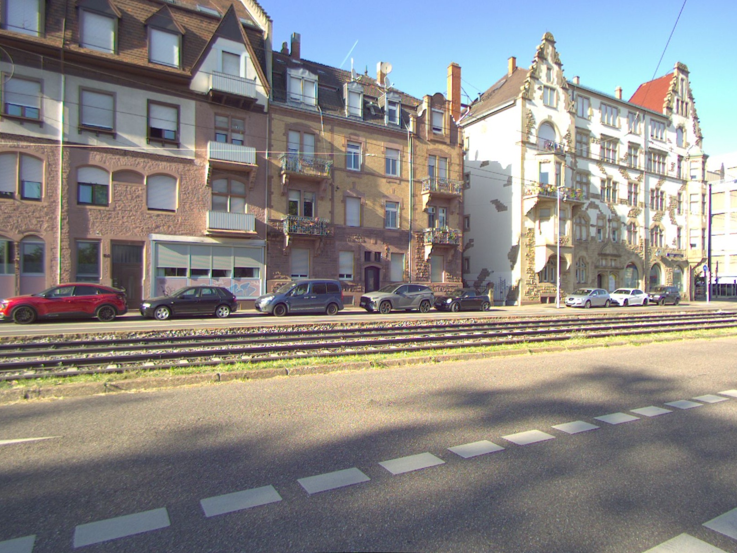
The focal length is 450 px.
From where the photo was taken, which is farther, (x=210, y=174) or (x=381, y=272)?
(x=381, y=272)

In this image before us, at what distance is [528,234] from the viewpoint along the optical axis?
121 ft

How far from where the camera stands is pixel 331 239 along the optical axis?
28.5 m

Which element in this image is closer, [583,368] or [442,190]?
[583,368]

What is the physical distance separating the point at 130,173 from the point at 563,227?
104 ft

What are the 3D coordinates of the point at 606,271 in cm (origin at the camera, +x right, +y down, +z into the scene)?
(2256, -45, 4293)

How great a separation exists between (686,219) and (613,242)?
12.9 m

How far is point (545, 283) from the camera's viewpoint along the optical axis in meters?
37.8

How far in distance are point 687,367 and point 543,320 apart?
9.86m

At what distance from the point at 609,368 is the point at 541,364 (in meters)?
1.12

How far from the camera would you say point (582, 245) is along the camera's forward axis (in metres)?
40.7

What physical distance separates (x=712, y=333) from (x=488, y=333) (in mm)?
6332

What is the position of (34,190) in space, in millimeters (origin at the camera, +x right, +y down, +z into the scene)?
(-15834, -3904, 21580)

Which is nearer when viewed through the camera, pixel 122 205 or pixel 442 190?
pixel 122 205

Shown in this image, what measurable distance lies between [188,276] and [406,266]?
14.1 m

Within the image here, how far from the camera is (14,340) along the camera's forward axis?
36.5ft

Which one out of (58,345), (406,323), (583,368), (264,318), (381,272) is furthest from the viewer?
(381,272)

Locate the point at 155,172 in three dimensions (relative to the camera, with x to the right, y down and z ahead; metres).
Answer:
(-11.10, -5.18, 23.68)

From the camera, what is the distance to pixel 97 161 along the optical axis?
22292 millimetres

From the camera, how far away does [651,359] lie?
8494mm

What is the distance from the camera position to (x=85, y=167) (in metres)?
22.2

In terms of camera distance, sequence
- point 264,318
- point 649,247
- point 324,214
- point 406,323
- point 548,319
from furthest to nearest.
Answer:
1. point 649,247
2. point 324,214
3. point 548,319
4. point 264,318
5. point 406,323

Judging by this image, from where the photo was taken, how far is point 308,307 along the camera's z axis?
22.6m
